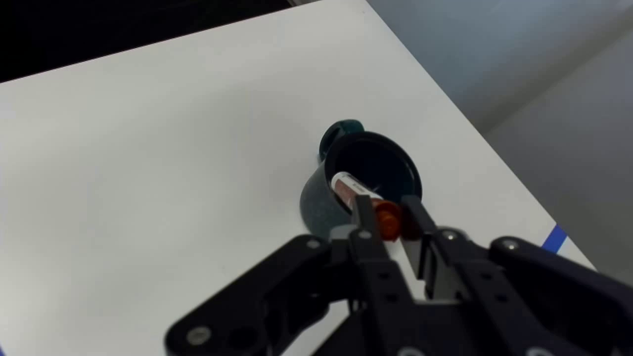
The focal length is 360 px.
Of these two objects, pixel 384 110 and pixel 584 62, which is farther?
pixel 584 62

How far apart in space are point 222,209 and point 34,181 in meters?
0.164

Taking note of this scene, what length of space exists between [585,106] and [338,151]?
3.297 ft

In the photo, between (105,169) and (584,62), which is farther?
(584,62)

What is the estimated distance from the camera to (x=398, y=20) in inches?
47.87

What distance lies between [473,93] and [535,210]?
2.549 feet

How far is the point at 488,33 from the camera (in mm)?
1071

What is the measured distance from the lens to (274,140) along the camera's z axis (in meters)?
0.431

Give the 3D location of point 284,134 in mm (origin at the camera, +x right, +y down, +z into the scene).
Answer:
(-43, -56, 440)

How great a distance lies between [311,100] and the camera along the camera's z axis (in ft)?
1.570

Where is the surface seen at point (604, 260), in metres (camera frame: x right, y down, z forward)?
(0.867, 0.245, 1.104)

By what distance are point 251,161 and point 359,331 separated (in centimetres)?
33.8

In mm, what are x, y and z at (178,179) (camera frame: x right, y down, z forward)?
(-143, 0, 369)

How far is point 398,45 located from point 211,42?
0.301 metres

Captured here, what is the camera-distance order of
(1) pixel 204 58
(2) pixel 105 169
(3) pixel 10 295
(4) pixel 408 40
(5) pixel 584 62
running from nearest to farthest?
(3) pixel 10 295
(2) pixel 105 169
(1) pixel 204 58
(5) pixel 584 62
(4) pixel 408 40

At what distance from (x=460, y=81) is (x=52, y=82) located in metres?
1.159

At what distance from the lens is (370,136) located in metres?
0.366

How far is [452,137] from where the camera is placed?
548 millimetres

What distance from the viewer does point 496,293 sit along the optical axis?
0.090 m

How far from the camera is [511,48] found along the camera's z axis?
1.064 metres

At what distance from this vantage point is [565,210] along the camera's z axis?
45.92 inches

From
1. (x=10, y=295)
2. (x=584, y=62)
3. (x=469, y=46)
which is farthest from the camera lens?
(x=469, y=46)

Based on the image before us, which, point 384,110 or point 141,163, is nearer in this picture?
point 141,163
